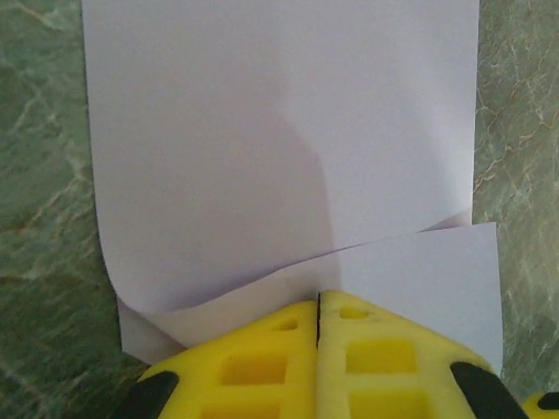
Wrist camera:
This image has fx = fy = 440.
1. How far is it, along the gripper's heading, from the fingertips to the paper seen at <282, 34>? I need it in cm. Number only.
1.6
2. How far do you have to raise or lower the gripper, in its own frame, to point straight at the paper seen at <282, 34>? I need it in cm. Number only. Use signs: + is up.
5.6
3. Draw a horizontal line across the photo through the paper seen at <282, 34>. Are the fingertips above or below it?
below
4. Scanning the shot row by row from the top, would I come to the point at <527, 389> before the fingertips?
no
